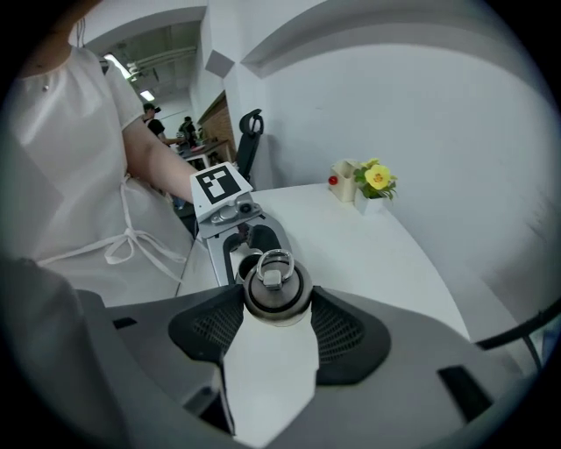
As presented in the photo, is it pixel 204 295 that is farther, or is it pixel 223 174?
pixel 223 174

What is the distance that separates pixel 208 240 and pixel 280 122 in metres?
1.05

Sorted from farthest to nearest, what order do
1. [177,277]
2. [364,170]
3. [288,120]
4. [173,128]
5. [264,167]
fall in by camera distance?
1. [173,128]
2. [264,167]
3. [288,120]
4. [364,170]
5. [177,277]

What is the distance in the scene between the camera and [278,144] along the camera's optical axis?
1.01 m

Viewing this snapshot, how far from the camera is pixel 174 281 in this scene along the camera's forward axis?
0.787ft

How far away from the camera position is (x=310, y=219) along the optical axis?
0.38 m

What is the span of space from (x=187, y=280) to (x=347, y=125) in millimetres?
848

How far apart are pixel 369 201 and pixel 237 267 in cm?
37.8

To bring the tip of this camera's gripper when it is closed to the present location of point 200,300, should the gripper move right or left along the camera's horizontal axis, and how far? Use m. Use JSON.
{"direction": "left", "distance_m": 0.035}

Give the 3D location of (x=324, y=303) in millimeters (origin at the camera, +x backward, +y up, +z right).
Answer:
(-72, -50, 27)

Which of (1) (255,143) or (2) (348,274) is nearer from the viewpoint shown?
(2) (348,274)

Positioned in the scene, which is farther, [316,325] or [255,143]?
[255,143]

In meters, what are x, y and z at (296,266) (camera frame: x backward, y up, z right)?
(-0.095, -0.032, 0.012)

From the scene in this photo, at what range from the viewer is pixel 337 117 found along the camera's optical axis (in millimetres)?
521

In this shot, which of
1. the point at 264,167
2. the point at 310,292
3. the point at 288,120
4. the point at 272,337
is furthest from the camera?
the point at 264,167

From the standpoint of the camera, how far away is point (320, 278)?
0.25 meters

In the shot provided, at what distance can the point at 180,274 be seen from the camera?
0.872 ft

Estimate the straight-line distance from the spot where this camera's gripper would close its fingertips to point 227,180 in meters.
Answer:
0.16

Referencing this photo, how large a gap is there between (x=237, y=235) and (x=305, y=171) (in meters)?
0.85

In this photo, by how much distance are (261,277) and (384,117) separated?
680 millimetres

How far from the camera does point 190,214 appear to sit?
0.65 metres

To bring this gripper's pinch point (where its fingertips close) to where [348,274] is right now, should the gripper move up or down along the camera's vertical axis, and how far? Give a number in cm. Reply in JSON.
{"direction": "down", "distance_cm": 5.4}

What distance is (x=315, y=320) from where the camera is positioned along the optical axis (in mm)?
82

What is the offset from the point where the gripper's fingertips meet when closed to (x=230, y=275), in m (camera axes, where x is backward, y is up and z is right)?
(-0.057, -0.018, -0.059)

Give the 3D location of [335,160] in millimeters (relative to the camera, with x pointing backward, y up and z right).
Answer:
(-668, 351, 303)

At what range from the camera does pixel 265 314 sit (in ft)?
0.26

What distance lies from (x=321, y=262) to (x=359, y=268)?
86 millimetres
